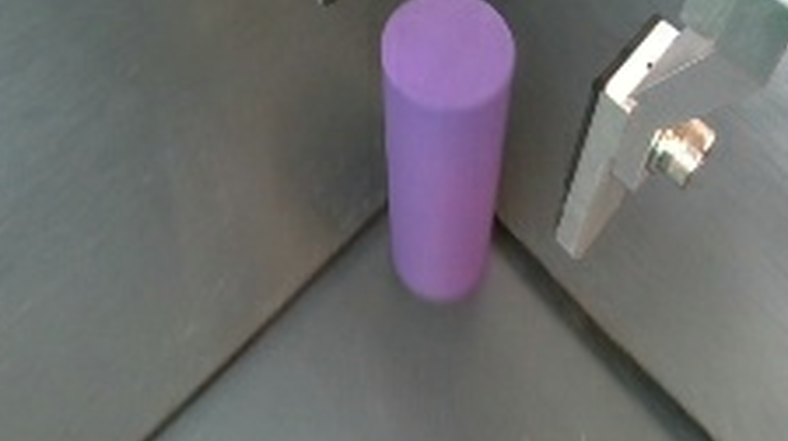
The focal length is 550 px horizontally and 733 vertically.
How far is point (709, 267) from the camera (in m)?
0.23
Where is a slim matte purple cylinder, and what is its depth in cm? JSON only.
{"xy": [446, 54], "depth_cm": 20.2}
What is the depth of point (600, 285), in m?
0.25
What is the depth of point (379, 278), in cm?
27.5
